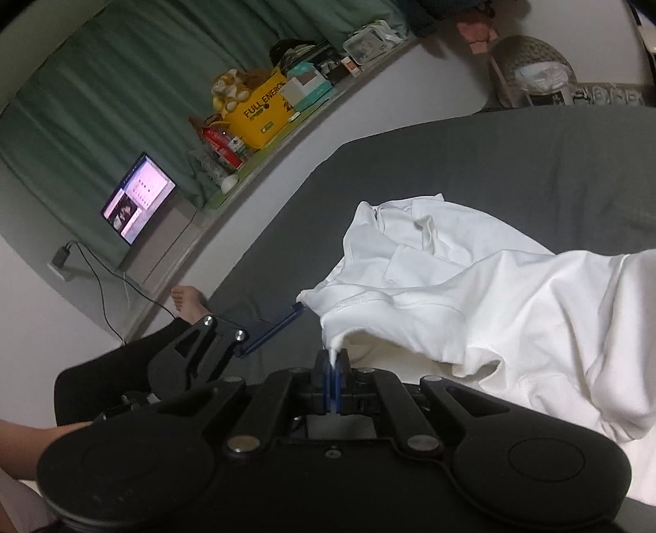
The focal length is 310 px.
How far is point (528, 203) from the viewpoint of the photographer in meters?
0.303

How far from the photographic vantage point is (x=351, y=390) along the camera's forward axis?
0.310ft

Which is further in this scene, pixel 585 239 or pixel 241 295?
pixel 241 295

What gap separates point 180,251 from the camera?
32.08 inches

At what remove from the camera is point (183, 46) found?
3.547 feet

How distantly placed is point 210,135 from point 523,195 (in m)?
1.329

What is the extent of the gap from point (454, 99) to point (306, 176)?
95.0 cm

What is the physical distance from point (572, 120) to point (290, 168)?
806 mm

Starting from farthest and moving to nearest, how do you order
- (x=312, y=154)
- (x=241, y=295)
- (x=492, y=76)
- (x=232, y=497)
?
1. (x=492, y=76)
2. (x=312, y=154)
3. (x=241, y=295)
4. (x=232, y=497)

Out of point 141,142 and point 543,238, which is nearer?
point 543,238

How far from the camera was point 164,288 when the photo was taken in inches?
31.39

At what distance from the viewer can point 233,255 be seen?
894 millimetres

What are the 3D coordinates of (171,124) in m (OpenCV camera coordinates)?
(-0.801, -0.806, 1.207)

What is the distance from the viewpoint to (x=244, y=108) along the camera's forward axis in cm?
112.1

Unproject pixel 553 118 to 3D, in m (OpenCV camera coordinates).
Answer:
(0.352, -0.271, 0.339)

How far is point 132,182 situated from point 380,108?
98.1 cm

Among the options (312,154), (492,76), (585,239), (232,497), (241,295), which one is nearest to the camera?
(232,497)

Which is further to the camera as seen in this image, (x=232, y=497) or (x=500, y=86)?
(x=500, y=86)

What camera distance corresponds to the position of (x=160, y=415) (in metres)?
0.063

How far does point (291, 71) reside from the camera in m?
1.070

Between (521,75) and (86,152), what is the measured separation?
82.30 inches

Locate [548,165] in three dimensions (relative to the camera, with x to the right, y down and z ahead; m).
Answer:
(0.283, -0.161, 0.306)

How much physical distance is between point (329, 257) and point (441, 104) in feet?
3.862
